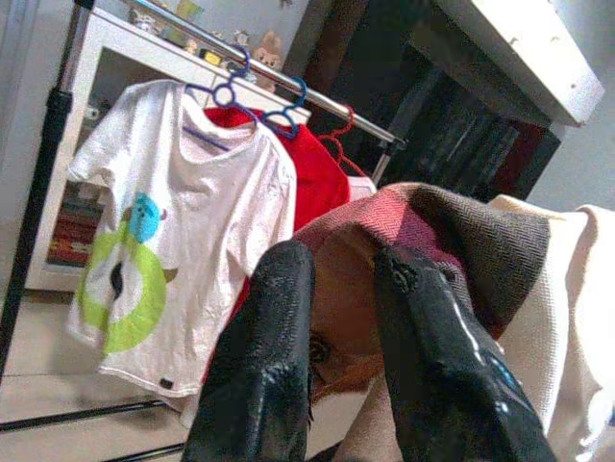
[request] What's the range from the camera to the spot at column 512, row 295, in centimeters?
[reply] 10.2 cm
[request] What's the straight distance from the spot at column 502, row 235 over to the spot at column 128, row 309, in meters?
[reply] 0.781 m
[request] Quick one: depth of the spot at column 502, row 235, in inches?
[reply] 4.0 in
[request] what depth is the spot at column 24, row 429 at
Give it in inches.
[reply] 32.9 in
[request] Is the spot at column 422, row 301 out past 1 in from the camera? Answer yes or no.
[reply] yes
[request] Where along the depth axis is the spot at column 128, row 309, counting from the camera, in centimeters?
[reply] 75.4 cm
